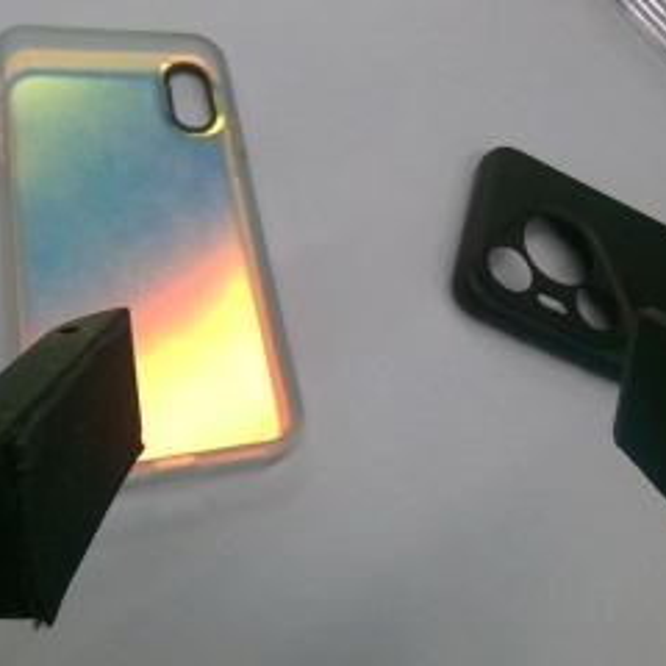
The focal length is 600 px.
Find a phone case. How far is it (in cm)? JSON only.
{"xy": [134, 234], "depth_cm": 18.5}
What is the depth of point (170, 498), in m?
0.16
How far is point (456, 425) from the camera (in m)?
0.19
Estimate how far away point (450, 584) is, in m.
0.17
